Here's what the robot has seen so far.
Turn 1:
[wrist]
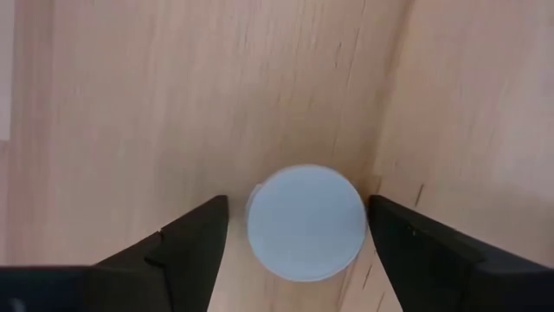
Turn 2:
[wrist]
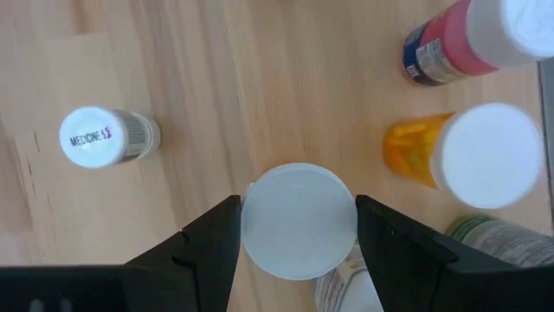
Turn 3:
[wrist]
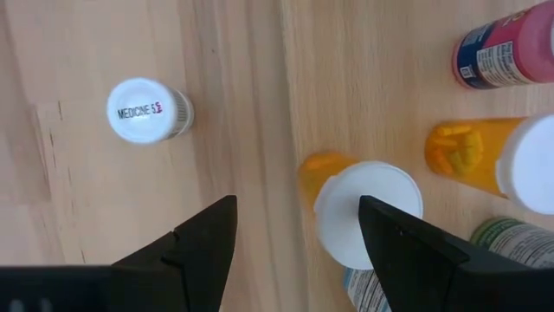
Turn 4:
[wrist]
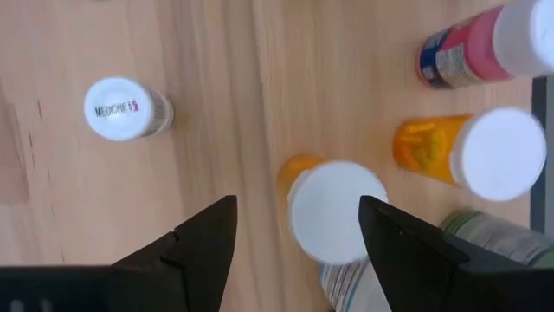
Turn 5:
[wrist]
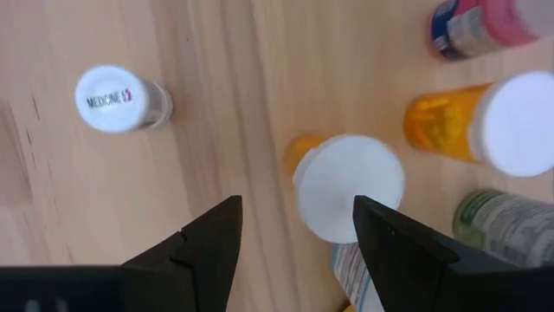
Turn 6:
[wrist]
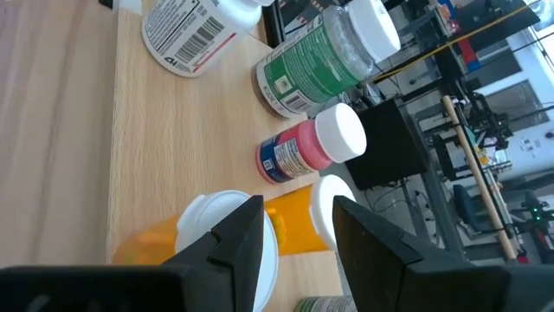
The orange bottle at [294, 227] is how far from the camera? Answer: ~6.3 inches
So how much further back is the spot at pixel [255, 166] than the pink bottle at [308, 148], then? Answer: ~1.2 inches
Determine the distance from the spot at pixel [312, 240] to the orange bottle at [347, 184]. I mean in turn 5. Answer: ~3.4 inches
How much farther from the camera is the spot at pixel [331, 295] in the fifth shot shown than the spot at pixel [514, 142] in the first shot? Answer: 3.7 inches
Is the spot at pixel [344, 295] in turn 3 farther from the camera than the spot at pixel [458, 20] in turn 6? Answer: No
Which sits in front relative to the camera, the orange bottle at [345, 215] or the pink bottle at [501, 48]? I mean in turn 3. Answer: The orange bottle
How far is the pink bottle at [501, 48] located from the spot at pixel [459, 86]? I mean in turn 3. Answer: ~1.6 inches
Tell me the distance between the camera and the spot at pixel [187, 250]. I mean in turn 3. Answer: ~2.5 inches
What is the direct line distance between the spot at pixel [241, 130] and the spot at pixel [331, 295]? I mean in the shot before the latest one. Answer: ~5.3 inches
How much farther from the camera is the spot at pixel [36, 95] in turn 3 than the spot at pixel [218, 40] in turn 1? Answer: 4.2 inches
